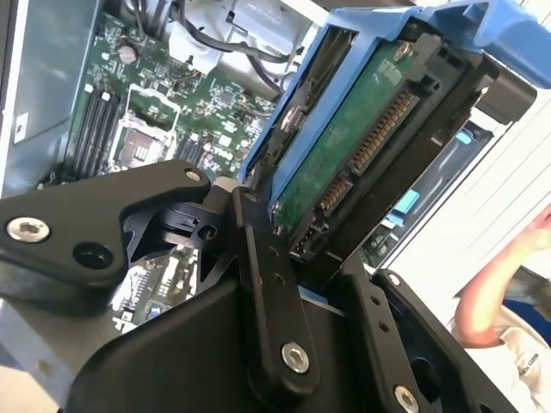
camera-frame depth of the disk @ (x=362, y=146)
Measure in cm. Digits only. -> 9.1
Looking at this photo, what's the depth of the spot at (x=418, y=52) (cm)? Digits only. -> 8.2
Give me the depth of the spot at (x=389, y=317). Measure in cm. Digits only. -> 9.0
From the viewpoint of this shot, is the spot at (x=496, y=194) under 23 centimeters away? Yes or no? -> no
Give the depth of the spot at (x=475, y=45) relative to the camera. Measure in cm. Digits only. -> 7.0
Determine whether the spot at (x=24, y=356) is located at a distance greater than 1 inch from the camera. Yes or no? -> yes
